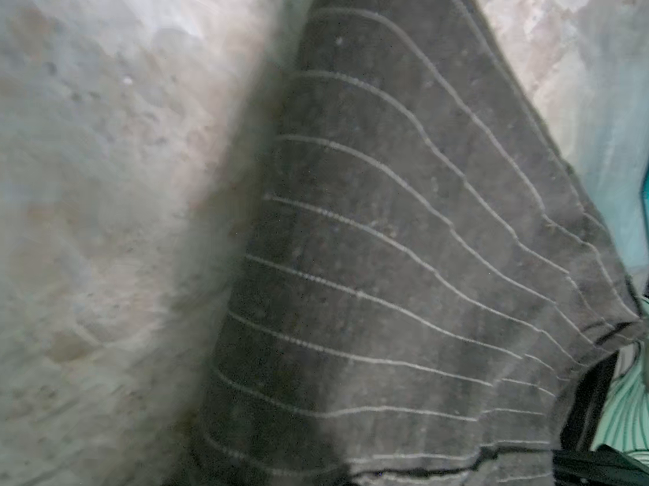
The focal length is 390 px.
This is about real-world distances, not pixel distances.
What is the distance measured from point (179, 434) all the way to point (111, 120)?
0.218ft

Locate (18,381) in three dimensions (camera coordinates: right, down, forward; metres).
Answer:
(-0.054, 0.023, 0.059)

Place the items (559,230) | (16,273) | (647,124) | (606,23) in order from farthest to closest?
(647,124) → (606,23) → (559,230) → (16,273)

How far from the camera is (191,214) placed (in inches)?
3.14

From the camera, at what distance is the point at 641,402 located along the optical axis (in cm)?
70.6

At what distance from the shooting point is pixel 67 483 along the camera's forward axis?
0.219 feet

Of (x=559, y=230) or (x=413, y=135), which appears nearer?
(x=413, y=135)

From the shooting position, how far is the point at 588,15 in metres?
0.241

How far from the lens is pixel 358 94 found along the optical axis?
0.080 metres

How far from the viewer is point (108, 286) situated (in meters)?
0.069

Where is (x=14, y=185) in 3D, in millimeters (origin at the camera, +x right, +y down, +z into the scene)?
(-50, -9, 56)

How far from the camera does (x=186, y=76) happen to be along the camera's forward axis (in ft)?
0.247

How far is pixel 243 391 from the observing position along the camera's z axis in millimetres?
79

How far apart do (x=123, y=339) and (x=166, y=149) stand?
0.121 feet

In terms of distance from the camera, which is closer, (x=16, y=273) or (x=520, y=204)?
(x=16, y=273)

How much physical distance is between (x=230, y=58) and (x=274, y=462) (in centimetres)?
8.1

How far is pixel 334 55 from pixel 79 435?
8.6 centimetres

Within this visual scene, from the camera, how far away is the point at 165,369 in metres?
0.080

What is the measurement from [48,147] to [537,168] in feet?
0.475

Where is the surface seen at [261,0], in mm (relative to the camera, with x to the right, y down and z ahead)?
(-14, -47, 84)

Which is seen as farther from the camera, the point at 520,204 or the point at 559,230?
the point at 559,230

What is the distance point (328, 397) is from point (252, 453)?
2.1cm

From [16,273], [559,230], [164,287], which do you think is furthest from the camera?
[559,230]
